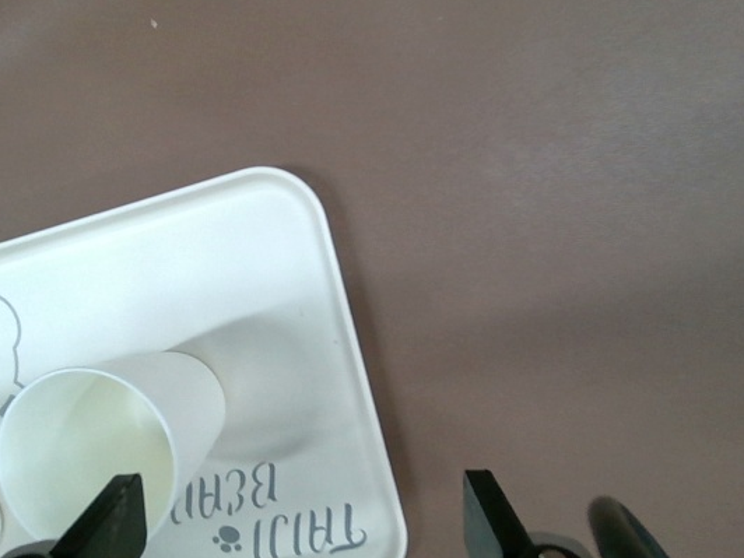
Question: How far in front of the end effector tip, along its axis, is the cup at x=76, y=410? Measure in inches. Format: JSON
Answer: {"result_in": 3.1}

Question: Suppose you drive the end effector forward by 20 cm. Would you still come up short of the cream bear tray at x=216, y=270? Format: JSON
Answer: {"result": false}

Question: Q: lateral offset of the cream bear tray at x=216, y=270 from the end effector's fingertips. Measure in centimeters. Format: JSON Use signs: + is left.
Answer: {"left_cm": 5.0}

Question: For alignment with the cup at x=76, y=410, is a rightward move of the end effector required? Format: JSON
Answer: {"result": false}

